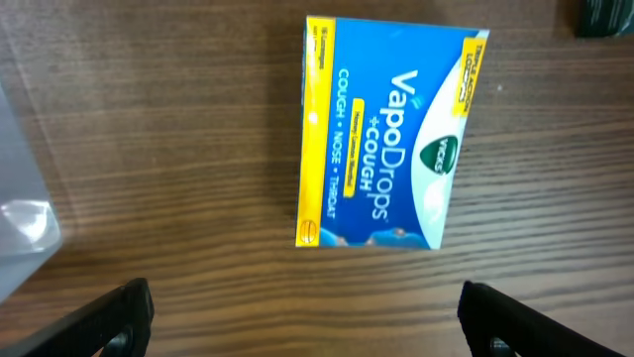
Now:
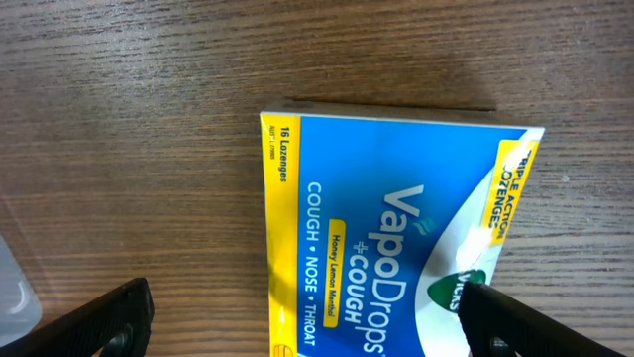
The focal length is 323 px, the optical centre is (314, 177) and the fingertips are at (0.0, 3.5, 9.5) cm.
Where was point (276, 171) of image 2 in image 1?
[316, 60]
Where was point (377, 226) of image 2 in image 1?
[386, 103]
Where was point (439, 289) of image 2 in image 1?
[427, 153]
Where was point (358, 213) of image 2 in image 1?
[373, 93]
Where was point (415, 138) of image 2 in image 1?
[411, 34]
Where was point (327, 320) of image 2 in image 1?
[346, 190]
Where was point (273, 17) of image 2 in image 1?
out of view
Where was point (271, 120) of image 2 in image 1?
[315, 21]
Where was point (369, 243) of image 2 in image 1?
[380, 117]
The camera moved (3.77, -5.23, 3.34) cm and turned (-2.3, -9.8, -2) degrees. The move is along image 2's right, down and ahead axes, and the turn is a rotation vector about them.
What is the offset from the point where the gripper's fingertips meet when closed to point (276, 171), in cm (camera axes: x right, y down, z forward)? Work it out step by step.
In image 1: (316, 60)
Lens distortion: small
With the camera's turn undone = (316, 60) rotated by (2.3, 9.8, 2) degrees = (377, 44)
Disparity in y = 44 - 171 = -127 px
Pixels from centre = 44 - 177 = -133 px
Depth = (focal length · move down - pixels from centre · move ahead) / disparity = (323 · (-5.23) - (-133) · 3.34) / (-127) = (-1689.29 - (-444.22)) / (-127) = -1245.07 / (-127) = 9.8 cm
Right of the camera = (x - centre x) · depth / focal length = (276 - 314) · 9.8 / 323 = -1.2 cm
Down from the camera = (y - centre y) · depth / focal length = (171 - 177) · 9.8 / 323 = -0.2 cm
Offset = (right, down, depth) - fingertips = (-1.2, -0.2, 9.8) - (0.0, 3.5, 9.5) = (-1.2, -3.7, 0.3) cm
Between the fingers? no
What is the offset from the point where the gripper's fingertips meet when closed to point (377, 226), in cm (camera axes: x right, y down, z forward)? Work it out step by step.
In image 1: (386, 103)
Lens distortion: small
With the camera's turn undone = (386, 103) rotated by (2.3, 9.8, 2) degrees = (451, 88)
Disparity in y = 88 - 226 = -138 px
Pixels from centre = 88 - 177 = -89 px
Depth = (focal length · move down - pixels from centre · move ahead) / disparity = (323 · (-5.23) - (-89) · 3.34) / (-138) = (-1689.29 - (-297.26)) / (-138) = -1392.03 / (-138) = 10.1 cm
Right of the camera = (x - centre x) · depth / focal length = (377 - 314) · 10.1 / 323 = 2.0 cm
Down from the camera = (y - centre y) · depth / focal length = (226 - 177) · 10.1 / 323 = 1.5 cm
Offset = (right, down, depth) - fingertips = (2.0, 1.5, 10.1) - (0.0, 3.5, 9.5) = (2.0, -2.0, 0.6) cm
Between the fingers? maybe
